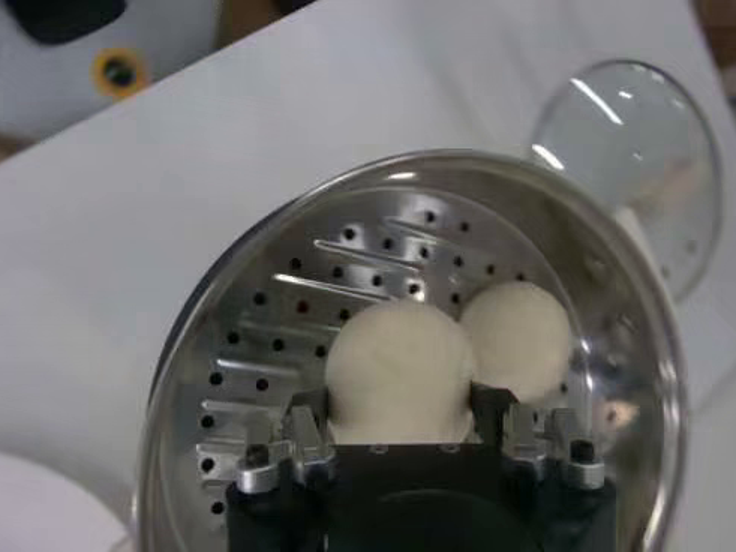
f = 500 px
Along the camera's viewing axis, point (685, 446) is 0.283 m out.
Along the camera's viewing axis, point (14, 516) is 0.350 m out.
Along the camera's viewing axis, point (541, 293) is 0.300 m out.
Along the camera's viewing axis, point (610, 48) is 0.552 m out.
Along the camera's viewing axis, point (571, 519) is 0.132 m out.
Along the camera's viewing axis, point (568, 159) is 0.528 m out.
